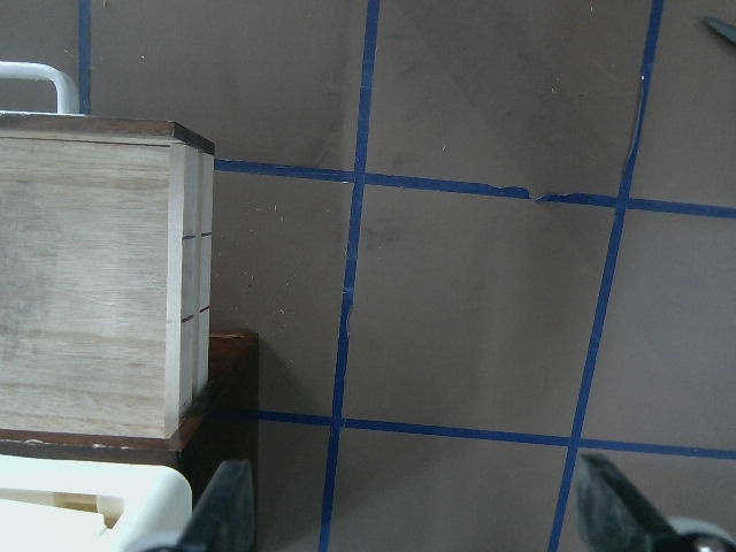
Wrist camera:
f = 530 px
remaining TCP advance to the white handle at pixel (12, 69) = 17.8cm
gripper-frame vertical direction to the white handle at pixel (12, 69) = Up
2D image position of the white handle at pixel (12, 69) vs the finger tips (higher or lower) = Higher
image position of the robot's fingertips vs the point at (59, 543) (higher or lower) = Higher
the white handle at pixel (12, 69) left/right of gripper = Left
